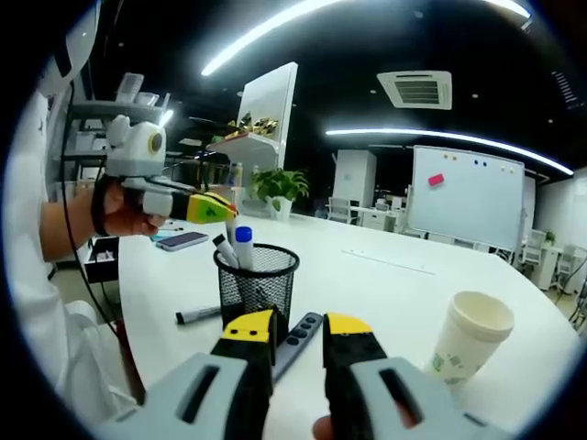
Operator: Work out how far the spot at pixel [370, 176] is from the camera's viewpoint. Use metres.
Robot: approx. 5.68 m
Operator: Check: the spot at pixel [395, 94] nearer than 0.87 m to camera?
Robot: no
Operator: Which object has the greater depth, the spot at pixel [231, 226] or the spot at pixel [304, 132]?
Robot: the spot at pixel [304, 132]
